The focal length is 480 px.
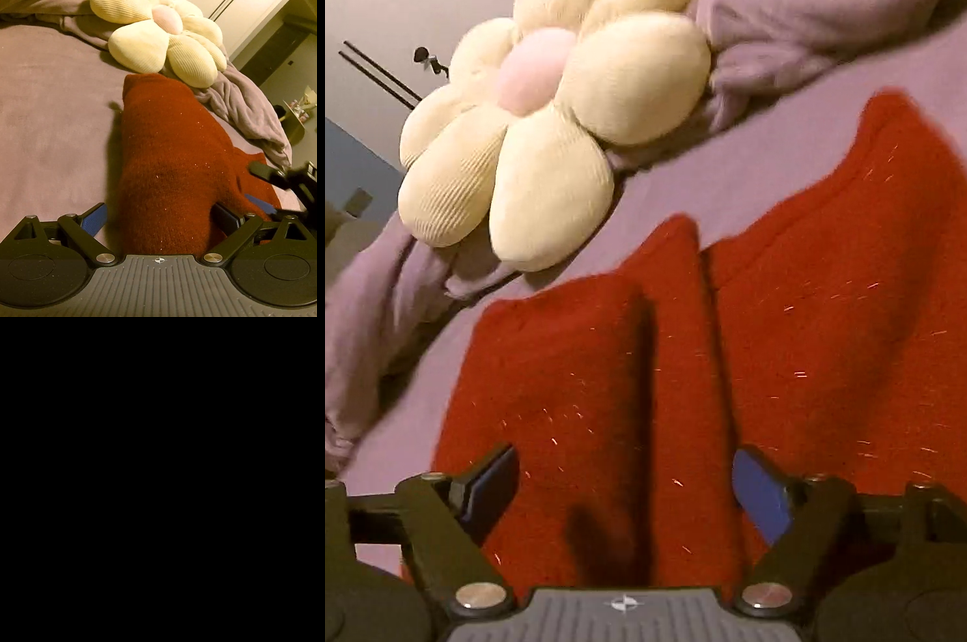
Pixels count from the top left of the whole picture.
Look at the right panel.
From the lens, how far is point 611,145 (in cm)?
48.7

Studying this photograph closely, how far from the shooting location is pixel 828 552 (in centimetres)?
6.5

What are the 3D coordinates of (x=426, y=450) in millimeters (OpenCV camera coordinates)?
(-248, 146, 498)

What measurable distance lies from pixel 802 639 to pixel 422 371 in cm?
71.8

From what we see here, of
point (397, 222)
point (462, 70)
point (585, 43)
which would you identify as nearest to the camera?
point (585, 43)

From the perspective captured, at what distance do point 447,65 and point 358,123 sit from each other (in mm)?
643

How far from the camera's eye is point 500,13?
5.451ft

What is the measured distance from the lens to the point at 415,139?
0.615 m

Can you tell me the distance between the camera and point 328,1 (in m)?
1.516

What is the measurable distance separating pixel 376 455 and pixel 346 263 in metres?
1.258

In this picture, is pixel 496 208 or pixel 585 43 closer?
pixel 585 43

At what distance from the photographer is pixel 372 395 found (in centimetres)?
71.2

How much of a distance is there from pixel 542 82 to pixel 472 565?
58.4 centimetres

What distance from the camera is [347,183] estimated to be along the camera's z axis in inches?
78.92

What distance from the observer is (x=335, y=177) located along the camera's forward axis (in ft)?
6.436

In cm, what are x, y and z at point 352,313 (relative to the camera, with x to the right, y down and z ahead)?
(-45.0, -1.5, 65.0)

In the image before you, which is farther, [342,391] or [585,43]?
[342,391]

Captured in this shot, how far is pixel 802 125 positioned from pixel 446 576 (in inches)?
13.82

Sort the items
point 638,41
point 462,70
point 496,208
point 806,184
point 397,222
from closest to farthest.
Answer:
1. point 806,184
2. point 638,41
3. point 496,208
4. point 462,70
5. point 397,222

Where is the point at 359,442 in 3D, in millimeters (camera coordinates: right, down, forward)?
(-506, 212, 732)

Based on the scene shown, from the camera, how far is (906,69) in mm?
261

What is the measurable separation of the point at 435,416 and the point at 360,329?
24.1 cm
